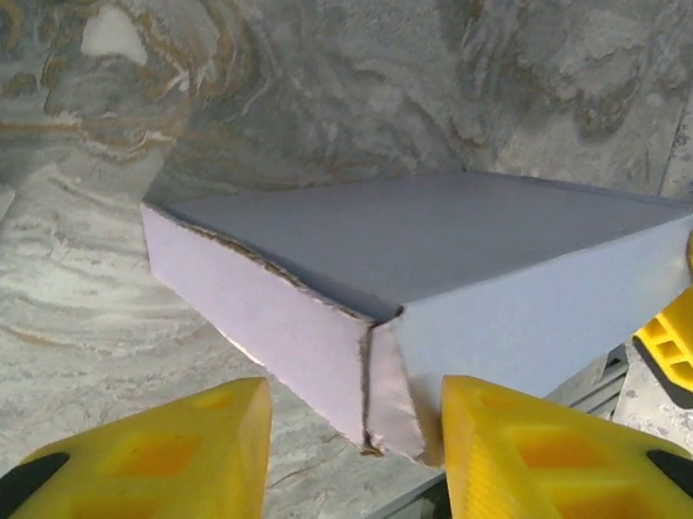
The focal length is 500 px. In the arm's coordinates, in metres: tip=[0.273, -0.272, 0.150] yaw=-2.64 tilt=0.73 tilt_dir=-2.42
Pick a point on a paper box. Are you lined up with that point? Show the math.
Paper box: at (371, 289)
Spot straight below the gripper: (126, 231)
Gap right in the image ≈ 0.015 m
Gap up in the image ≈ 0.015 m (measured parallel to the ground, though from here the point appears below the landing spot)
Image right, in the arm's axes = (cos(yaw), sin(yaw)) = (cos(-2.64), sin(-2.64)) = (-0.877, -0.481)
Image up, in the arm's axes = (-sin(yaw), cos(yaw)) = (0.481, -0.877)
Move = gap right * image right + gap up * image up = 0.015 * (-0.877, -0.481) + 0.015 * (0.481, -0.877) = (-0.006, -0.020) m
Target = tip + move = (0.273, -0.272) + (-0.006, -0.020) = (0.267, -0.292) m
Distance to move = sqrt((-0.006)^2 + (-0.020)^2) = 0.021 m
Lined up (within 0.02 m)? 0.021 >= 0.02, so no
